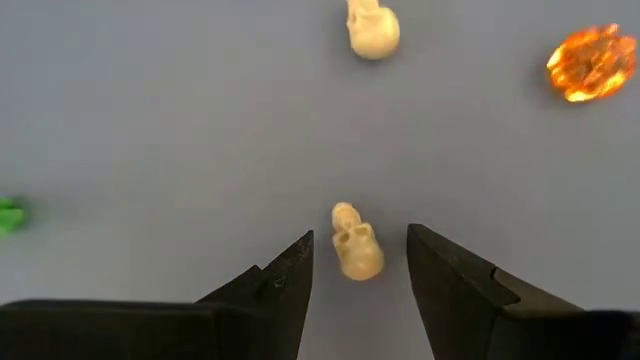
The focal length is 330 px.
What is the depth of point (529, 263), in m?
0.105
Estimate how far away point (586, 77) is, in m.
0.099
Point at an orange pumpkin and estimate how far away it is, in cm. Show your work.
Location: (590, 63)
Endpoints: (585, 29), (602, 97)
Span in the image = √((602 - 585)² + (97 - 29)²) = 70 px
Actual span ≈ 2.2 cm
Depth = focal length · actual span / span in the image = 330 · 2.2 / 70 = 10.4 cm
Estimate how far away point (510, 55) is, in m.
0.108
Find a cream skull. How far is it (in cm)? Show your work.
Location: (354, 245)
Endpoints: (336, 204), (370, 278)
Span in the image = √((370 - 336)² + (278 - 204)²) = 81 px
Actual span ≈ 2.5 cm
Depth = focal length · actual span / span in the image = 330 · 2.5 / 81 = 10.2 cm
